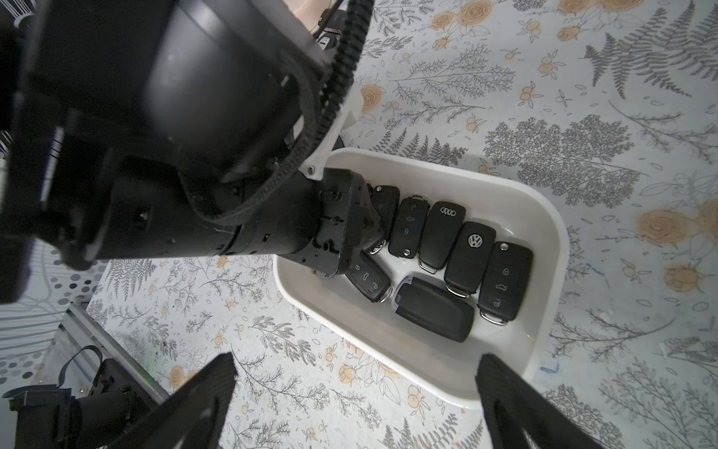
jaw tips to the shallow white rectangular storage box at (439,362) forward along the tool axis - 9 cm.
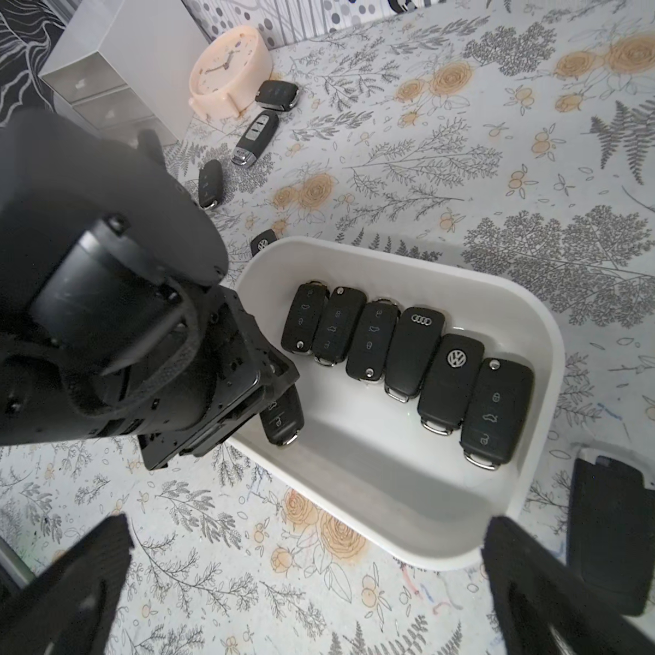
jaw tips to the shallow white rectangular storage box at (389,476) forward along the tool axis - 14 cm.
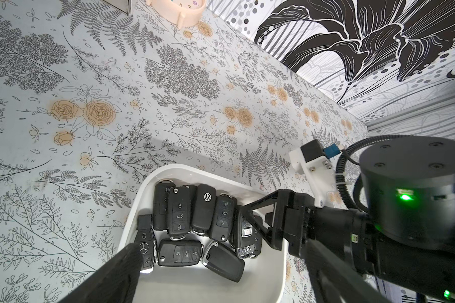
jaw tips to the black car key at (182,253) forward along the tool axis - 10 cm.
